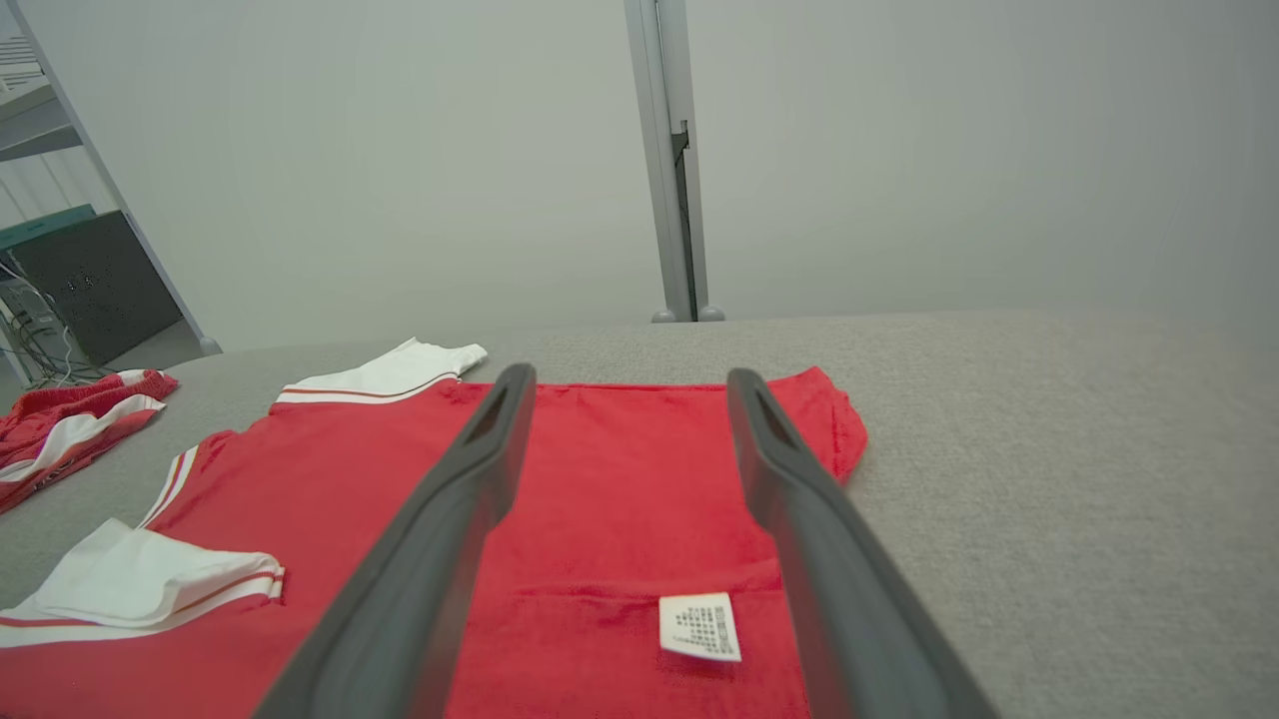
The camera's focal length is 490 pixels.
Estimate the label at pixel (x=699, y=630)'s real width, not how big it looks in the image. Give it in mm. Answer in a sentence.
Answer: A gripper closing on the label at pixel (x=699, y=630) needs an opening of about 26 millimeters.
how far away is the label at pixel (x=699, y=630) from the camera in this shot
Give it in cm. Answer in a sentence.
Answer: The label at pixel (x=699, y=630) lies at roughly 16.1 centimeters from the camera.
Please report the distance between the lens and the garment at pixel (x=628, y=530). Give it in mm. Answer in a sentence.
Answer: In this image, the depth of the garment at pixel (x=628, y=530) is roughly 228 millimeters.
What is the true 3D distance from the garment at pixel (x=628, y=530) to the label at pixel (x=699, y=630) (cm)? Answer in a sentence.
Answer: The straight-line distance between the garment at pixel (x=628, y=530) and the label at pixel (x=699, y=630) is 7.2 centimeters.
